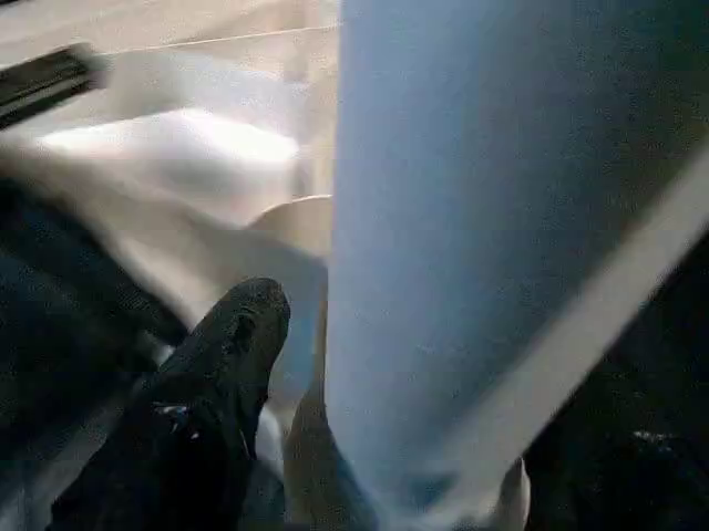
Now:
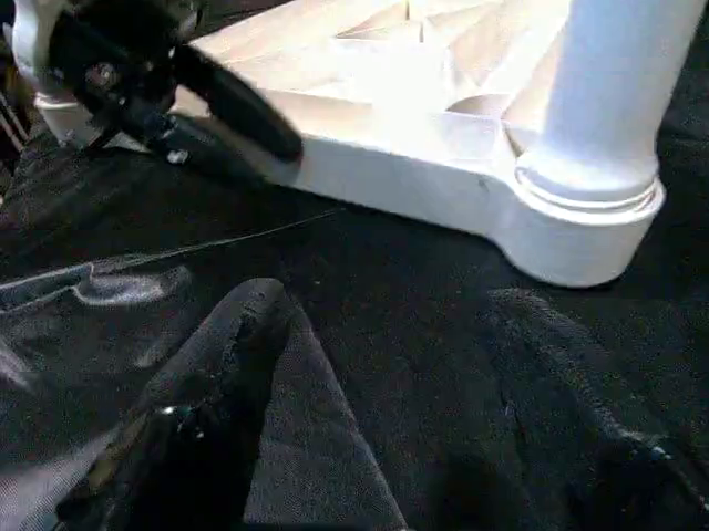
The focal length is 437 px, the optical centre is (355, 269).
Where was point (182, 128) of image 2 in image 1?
out of view
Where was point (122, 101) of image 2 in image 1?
out of view
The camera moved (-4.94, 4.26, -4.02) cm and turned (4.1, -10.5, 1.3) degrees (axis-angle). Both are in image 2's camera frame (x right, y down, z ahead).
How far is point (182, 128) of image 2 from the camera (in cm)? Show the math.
In image 1: out of view, so can't triangulate
Depth ≈ 20.4 cm
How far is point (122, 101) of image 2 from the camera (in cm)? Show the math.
In image 1: out of view, so can't triangulate
Depth ≈ 20.7 cm
